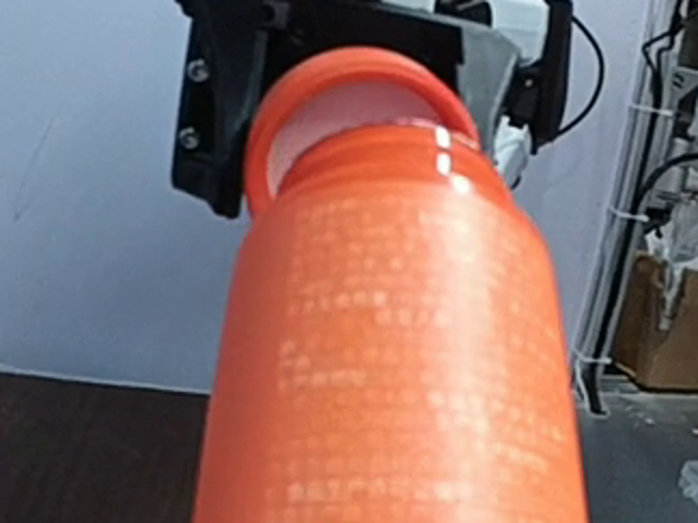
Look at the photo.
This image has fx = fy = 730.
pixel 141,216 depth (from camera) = 72 centimetres
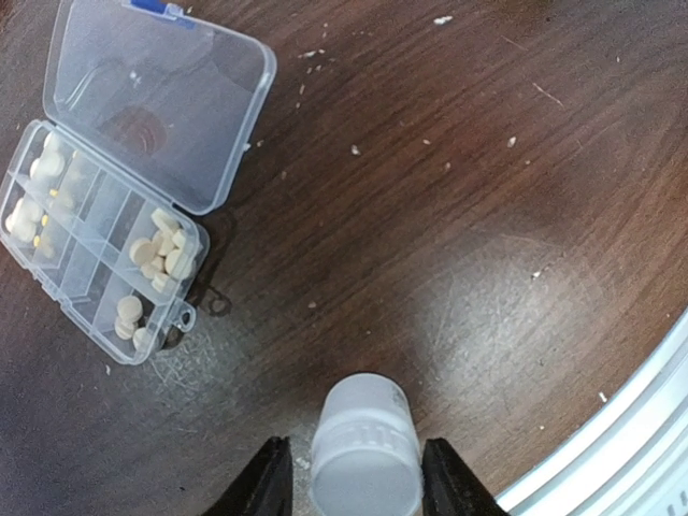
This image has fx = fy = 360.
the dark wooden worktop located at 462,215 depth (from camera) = 13 centimetres
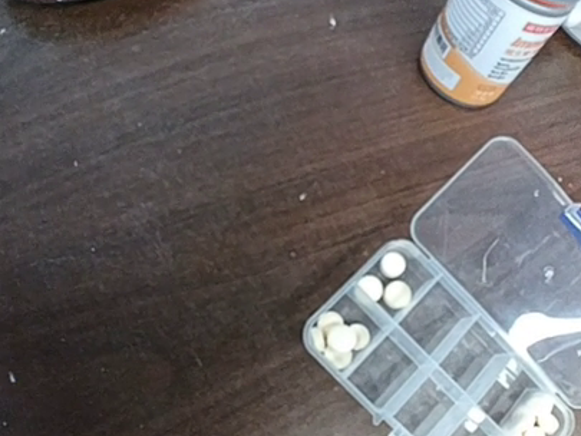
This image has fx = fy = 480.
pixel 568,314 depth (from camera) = 20 centimetres
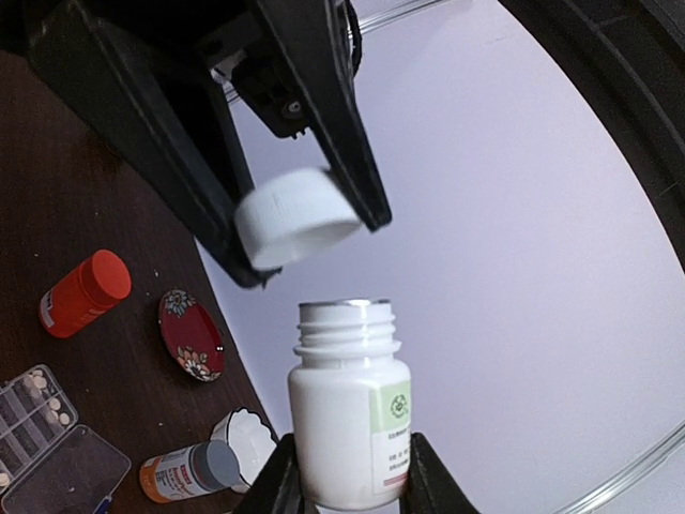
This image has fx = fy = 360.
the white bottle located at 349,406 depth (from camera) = 7 centimetres
